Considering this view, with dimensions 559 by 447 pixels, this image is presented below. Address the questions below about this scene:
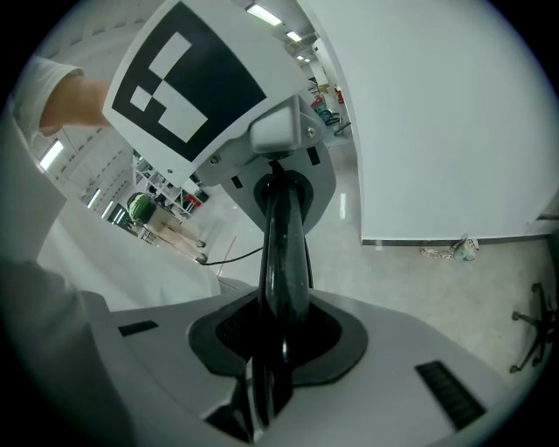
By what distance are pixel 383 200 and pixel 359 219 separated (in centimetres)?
51.6

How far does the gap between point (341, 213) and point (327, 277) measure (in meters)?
0.576

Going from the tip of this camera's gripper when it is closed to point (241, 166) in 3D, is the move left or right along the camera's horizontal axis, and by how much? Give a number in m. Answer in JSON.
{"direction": "left", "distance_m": 0.025}

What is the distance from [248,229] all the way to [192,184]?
8.477ft

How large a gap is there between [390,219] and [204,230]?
2586mm

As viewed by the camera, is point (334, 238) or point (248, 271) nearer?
point (334, 238)

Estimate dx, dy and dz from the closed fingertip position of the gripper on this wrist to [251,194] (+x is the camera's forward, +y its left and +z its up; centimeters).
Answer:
(1.7, 2.3, 8.0)

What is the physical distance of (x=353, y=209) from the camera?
43.27 inches

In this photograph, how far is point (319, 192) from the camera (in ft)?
0.392

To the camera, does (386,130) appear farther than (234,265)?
No

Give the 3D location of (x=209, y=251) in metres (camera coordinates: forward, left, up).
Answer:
(1.795, 1.079, -0.432)

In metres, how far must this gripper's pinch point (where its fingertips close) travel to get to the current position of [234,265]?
1.455

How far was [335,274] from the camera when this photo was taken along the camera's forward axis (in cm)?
87.9

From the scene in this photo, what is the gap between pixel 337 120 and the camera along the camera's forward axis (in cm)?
174.3

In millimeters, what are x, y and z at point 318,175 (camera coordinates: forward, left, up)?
(108, -31, 40)

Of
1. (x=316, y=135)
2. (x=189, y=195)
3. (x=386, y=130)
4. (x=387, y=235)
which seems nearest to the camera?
(x=316, y=135)

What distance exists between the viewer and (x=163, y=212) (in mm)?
1396

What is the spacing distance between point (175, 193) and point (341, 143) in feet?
12.521

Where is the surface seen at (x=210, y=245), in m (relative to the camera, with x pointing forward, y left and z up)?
(1.841, 1.072, -0.361)

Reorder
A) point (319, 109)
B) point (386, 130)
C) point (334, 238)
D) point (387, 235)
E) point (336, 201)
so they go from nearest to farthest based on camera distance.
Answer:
1. point (386, 130)
2. point (387, 235)
3. point (334, 238)
4. point (336, 201)
5. point (319, 109)

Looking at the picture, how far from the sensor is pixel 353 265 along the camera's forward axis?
85.3cm

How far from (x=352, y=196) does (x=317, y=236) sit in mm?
523

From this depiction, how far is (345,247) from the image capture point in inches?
37.64

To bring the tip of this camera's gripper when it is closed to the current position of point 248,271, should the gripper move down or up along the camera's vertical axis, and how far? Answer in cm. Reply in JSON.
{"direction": "down", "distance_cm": 44.4}

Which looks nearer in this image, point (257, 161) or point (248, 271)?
point (257, 161)

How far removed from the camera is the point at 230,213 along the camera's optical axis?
2098mm

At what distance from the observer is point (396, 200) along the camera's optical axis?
1.663ft
